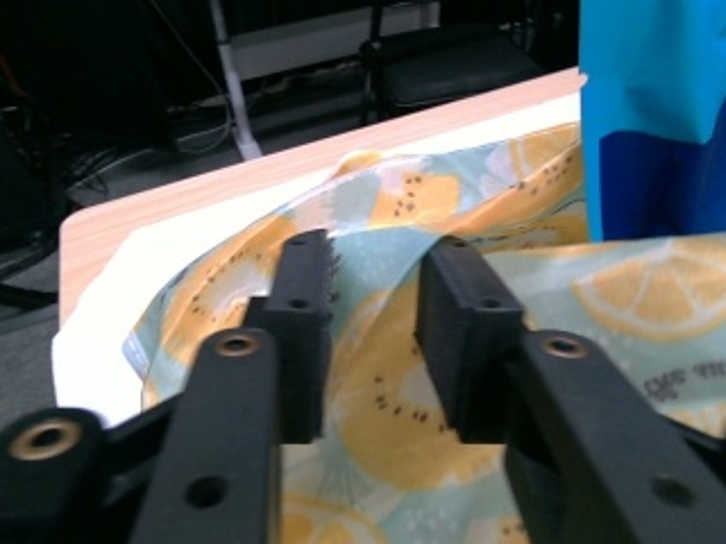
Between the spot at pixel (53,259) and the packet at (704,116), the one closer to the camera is the packet at (704,116).
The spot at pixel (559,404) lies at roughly 6.3 cm from the camera.
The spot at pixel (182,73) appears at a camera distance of 184.6 cm.
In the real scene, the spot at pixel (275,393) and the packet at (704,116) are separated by 10.2 cm, point to point.
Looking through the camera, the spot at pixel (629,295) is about 11.7 cm away.
